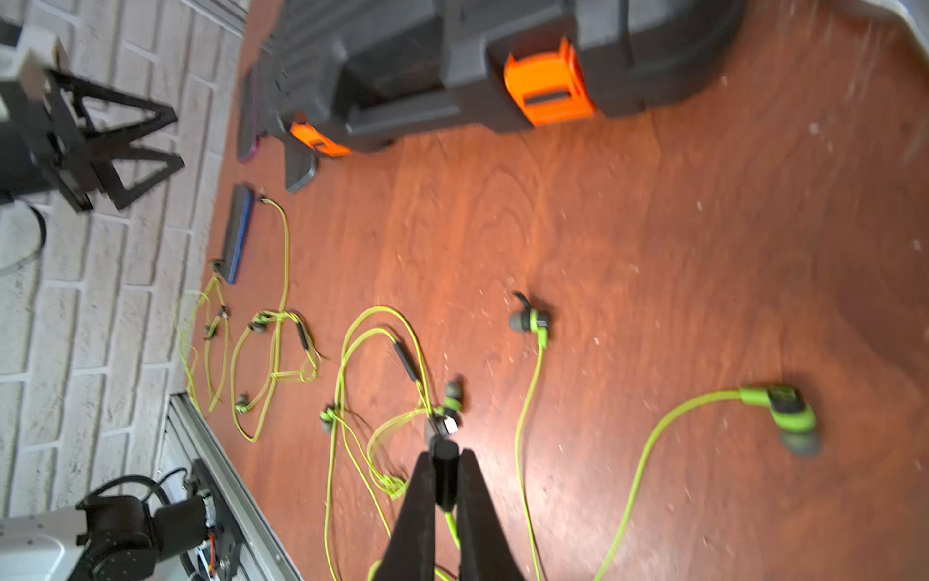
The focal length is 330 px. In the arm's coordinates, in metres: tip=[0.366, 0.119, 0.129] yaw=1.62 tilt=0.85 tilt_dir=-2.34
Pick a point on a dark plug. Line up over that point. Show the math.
Dark plug: pixel (445, 472)
Spot straight below the gripper: (576, 400)
Gap right in the picture ≈ 0.007 m, ignoring height (the point only appears left of the landing spot because of the viewpoint)
Gap up in the picture ≈ 0.005 m, ignoring height (the point only appears below the landing spot because of the viewpoint)
Picture right, in the arm's axes = (cos(yaw), sin(yaw)) = (cos(1.62), sin(1.62)) = (-0.049, 0.999)
Picture up, in the arm's axes = (-sin(yaw), cos(yaw)) = (-0.999, -0.049)
Move = gap right · picture right + gap up · picture up = 0.007 · (-0.049, 0.999) + 0.005 · (-0.999, -0.049) = (-0.005, 0.007) m
Target = tip + move = (0.366, 0.119) + (-0.005, 0.007) = (0.361, 0.126) m
Length of the move = √((-0.005)² + 0.007²) = 0.009 m
Lined up before the move (within 0.02 m)? 0.009 < 0.02, so yes
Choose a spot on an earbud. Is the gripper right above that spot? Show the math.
Earbud: pixel (528, 320)
Spot straight below the gripper: (576, 400)
Gap right in the picture ≈ -0.024 m
Gap up in the picture ≈ 0.043 m
Picture right, in the arm's axes = (cos(yaw), sin(yaw)) = (cos(1.62), sin(1.62)) = (-0.049, 0.999)
Picture up, in the arm's axes = (-sin(yaw), cos(yaw)) = (-0.999, -0.049)
Move = gap right · picture right + gap up · picture up = -0.024 · (-0.049, 0.999) + 0.043 · (-0.999, -0.049) = (-0.042, -0.026) m
Target = tip + move = (0.366, 0.119) + (-0.042, -0.026) = (0.324, 0.093) m
Length of the move = √((-0.042)² + (-0.026)²) = 0.049 m
Lined up (within 0.02 m)? 0.049 ≥ 0.02, so no
